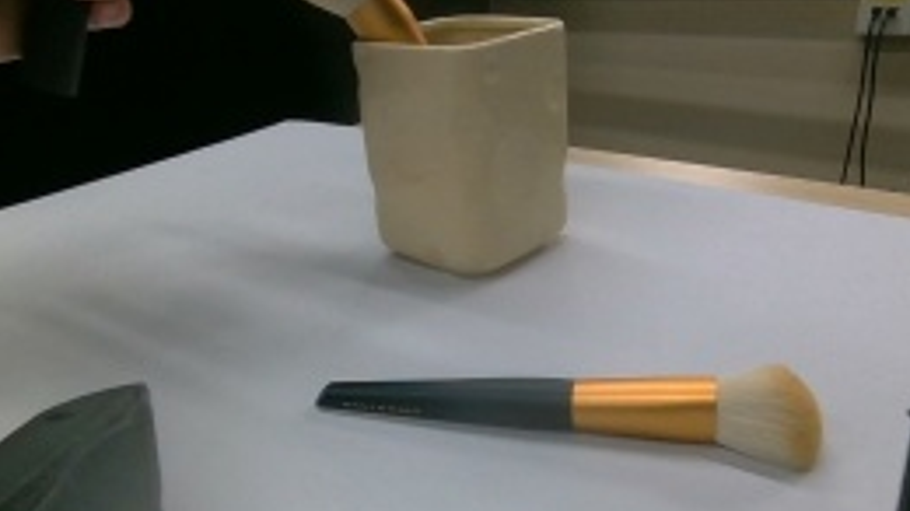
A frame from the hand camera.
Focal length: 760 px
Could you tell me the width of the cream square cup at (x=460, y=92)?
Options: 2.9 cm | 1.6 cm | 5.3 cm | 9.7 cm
9.7 cm
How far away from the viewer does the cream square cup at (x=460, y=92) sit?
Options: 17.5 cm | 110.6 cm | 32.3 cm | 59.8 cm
32.3 cm
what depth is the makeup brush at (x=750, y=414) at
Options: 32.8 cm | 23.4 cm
23.4 cm
